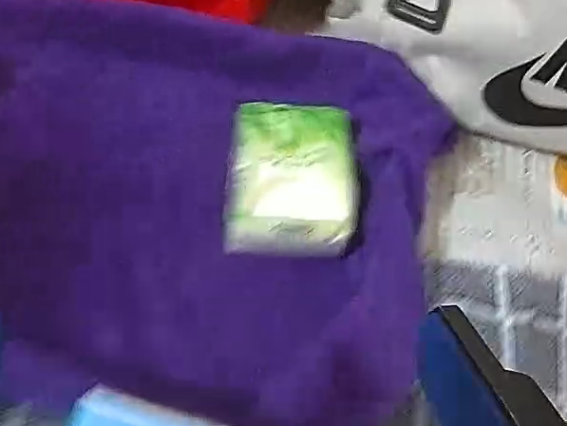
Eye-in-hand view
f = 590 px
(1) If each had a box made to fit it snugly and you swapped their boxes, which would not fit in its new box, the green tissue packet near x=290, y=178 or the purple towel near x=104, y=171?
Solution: The purple towel
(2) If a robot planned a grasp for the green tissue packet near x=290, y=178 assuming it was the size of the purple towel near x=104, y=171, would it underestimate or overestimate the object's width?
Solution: Overestimate
